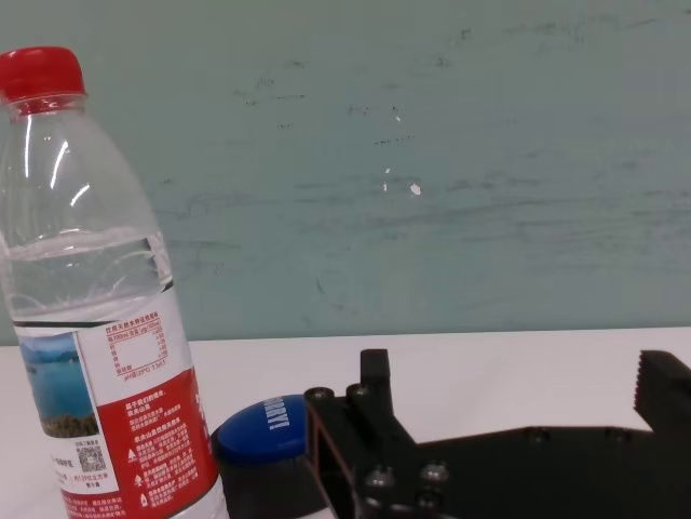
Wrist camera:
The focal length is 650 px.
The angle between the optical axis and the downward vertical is 79°.
